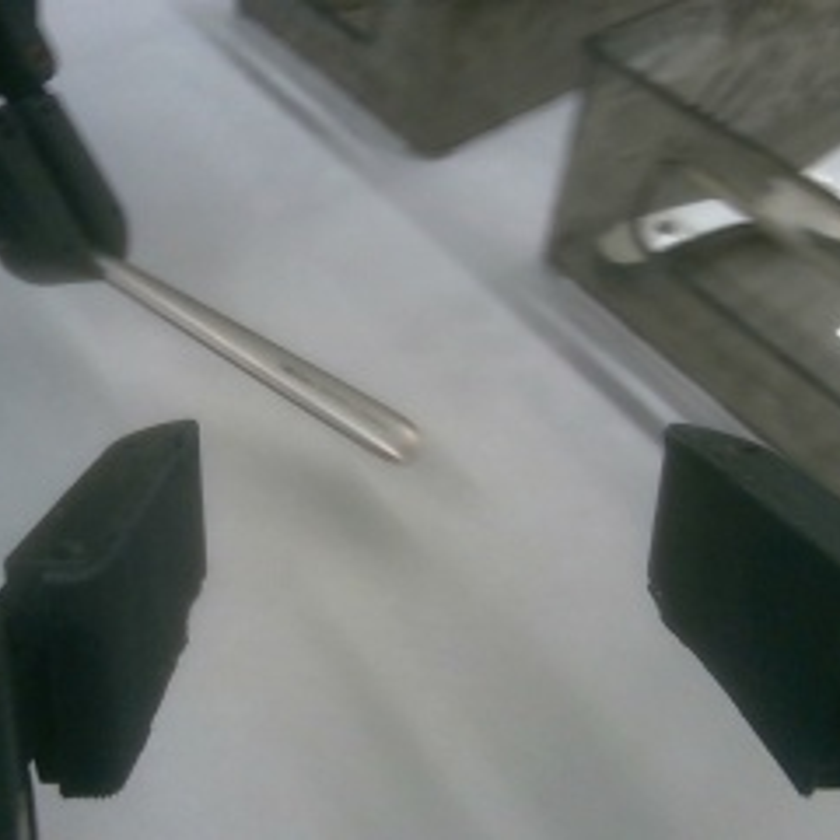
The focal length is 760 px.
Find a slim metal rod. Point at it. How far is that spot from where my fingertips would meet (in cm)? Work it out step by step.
Where the fingertips would meet: pixel (419, 464), depth: about 11.2 cm
Slim metal rod: pixel (313, 390), depth: about 20.8 cm
Ahead = object depth - fingertip depth = 20.8 - 11.2 = 9.6 cm
Right of the fingertips: about -2.1 cm
Down from the fingertips: about -1.5 cm
Distance = sqrt(ahead^2 + right^2 + down^2) = sqrt(9.6^2 + (-2.1)^2 + (-1.5)^2) = 9.9 cm
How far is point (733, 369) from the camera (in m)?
0.211
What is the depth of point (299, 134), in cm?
30.0
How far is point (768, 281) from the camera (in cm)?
25.1
